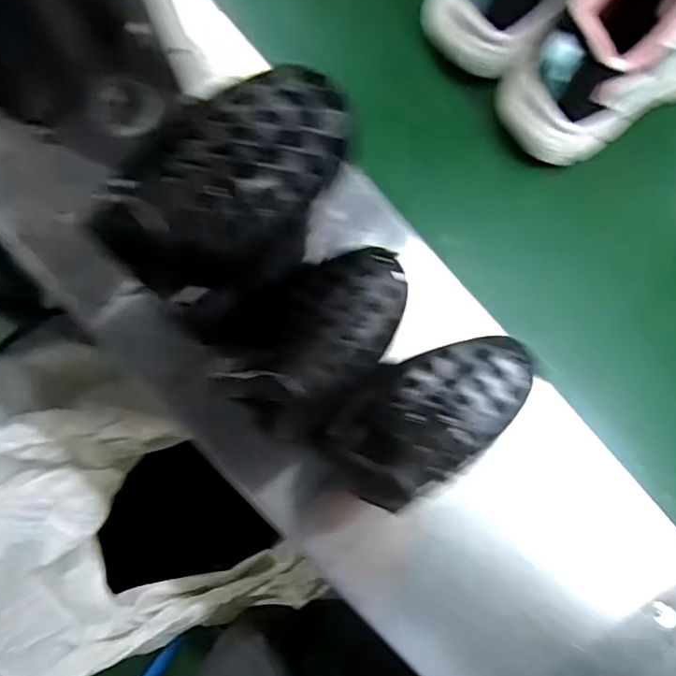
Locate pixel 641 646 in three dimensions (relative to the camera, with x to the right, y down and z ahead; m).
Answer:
(0.251, 0.254, 0.372)

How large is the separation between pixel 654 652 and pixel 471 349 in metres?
0.312

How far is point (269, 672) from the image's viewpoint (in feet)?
1.914

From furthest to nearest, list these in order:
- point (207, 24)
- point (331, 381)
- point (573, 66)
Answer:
1. point (207, 24)
2. point (573, 66)
3. point (331, 381)

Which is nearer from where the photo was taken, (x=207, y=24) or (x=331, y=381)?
(x=331, y=381)

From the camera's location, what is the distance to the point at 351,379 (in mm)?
300

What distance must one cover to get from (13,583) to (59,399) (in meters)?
0.284

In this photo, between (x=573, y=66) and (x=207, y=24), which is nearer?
(x=573, y=66)

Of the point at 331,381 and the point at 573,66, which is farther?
the point at 573,66

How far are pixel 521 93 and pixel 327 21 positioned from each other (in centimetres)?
21.2

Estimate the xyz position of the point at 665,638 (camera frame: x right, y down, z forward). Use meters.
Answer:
(0.269, 0.246, 0.370)

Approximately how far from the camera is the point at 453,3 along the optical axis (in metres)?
0.475

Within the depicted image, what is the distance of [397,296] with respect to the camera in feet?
1.093

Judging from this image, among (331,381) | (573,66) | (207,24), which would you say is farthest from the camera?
(207,24)

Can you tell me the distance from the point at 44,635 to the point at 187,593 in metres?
0.214

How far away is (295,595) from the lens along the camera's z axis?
793 millimetres

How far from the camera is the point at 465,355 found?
30.8 cm

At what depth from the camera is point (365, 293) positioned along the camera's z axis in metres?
0.328

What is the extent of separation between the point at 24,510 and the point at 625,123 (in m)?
0.885

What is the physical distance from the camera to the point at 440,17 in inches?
19.09

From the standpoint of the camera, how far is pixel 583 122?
451 mm

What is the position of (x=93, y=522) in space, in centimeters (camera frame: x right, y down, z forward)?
(-37.6, 30.1, 84.4)

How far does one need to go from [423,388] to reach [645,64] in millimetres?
302
